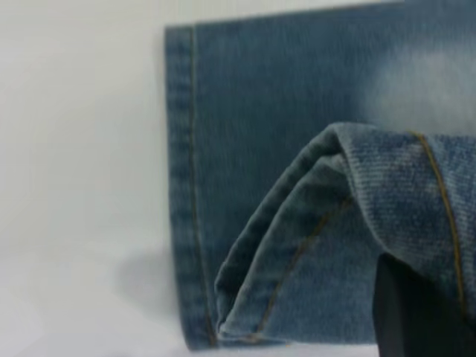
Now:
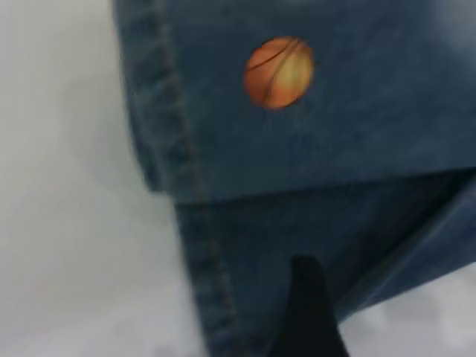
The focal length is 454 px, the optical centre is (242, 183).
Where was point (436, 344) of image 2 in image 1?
out of view
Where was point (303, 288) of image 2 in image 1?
on the gripper
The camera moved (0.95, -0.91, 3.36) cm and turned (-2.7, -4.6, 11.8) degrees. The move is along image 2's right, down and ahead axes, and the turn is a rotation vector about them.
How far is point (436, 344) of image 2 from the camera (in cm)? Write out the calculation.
In image 1: out of view, so can't triangulate
Estimated depth ~ 23.4 cm
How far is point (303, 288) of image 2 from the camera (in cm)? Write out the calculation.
In image 1: it moves with the camera, so can't triangulate
Estimated depth ~ 10.5 cm
